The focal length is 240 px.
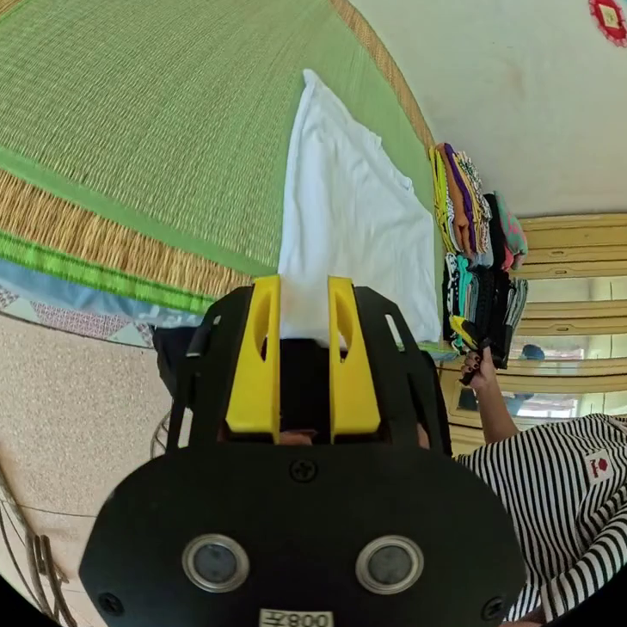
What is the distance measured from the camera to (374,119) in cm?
48.4

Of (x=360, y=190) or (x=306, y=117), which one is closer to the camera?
(x=306, y=117)

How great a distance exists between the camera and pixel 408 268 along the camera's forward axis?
0.587 m

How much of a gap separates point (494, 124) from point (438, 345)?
4.046 feet

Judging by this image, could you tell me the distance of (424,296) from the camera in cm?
66.9

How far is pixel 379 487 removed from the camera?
4.8cm

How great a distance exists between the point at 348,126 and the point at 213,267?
0.391 metres

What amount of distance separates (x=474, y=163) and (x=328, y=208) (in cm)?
157.0

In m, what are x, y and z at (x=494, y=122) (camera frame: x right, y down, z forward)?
(1.008, -0.987, 0.815)

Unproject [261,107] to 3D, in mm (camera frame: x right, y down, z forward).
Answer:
(-68, -276, 245)

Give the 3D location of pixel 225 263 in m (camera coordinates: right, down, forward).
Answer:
(-0.087, -0.048, 0.227)

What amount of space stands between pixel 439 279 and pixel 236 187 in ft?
3.086

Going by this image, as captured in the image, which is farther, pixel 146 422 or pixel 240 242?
pixel 146 422

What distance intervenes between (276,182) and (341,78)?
0.386 metres

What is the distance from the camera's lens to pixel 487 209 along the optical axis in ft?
2.770

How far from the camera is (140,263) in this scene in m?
0.169

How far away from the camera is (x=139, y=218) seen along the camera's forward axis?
0.163m

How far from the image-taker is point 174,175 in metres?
0.181

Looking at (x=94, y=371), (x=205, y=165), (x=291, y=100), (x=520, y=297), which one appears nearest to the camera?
(x=205, y=165)

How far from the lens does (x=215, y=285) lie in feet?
0.727

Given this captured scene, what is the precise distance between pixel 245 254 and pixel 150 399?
80.7 centimetres

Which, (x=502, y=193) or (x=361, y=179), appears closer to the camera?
(x=361, y=179)

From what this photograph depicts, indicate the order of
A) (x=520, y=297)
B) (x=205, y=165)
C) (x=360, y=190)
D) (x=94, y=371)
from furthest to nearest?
(x=520, y=297), (x=94, y=371), (x=360, y=190), (x=205, y=165)
